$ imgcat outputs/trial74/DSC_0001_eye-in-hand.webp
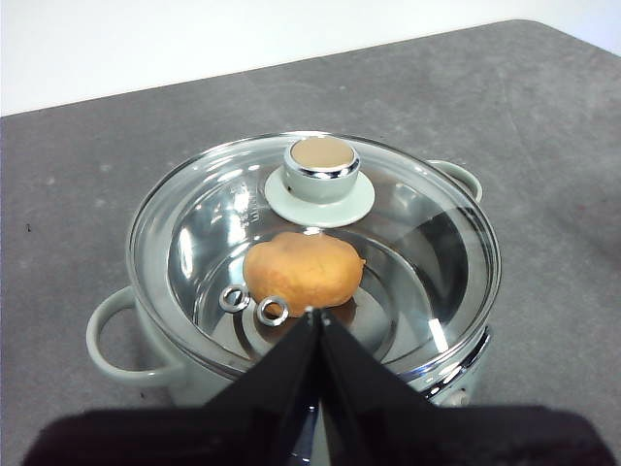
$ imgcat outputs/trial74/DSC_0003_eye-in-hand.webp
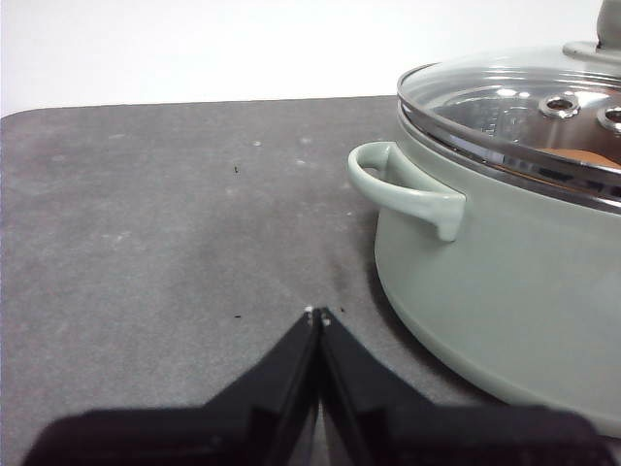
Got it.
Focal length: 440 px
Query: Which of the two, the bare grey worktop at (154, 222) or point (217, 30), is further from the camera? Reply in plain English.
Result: In this photo, of the bare grey worktop at (154, 222) and point (217, 30), the more distant one is point (217, 30).
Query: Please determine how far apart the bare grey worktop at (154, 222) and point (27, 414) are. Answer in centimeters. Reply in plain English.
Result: Taking depth into account, the bare grey worktop at (154, 222) and point (27, 414) are 19.7 cm apart.
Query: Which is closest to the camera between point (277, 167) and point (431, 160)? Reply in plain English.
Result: In the comparison between point (277, 167) and point (431, 160), the closer to the camera is point (431, 160).
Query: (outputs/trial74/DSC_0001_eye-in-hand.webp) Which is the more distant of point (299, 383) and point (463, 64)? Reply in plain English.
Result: Between point (463, 64) and point (299, 383), the one that lies farther from the camera is point (463, 64).
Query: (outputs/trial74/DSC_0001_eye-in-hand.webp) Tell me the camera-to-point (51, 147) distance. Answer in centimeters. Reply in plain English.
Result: From where the picture was taken, point (51, 147) is about 59.9 cm away.
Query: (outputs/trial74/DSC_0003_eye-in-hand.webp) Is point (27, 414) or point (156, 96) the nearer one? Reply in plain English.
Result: Comparing how far point (27, 414) and point (156, 96) are from the camera, the nearer is point (27, 414).
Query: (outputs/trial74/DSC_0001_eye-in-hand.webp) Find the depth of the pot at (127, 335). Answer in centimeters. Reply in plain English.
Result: The pot at (127, 335) sits 39.2 cm from the camera.
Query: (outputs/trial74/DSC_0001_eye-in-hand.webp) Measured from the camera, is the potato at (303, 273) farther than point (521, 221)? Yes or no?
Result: No
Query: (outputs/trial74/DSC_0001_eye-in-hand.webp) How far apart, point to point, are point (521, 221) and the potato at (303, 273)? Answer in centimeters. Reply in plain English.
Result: Going straight from point (521, 221) to the potato at (303, 273) covers 33.5 cm.
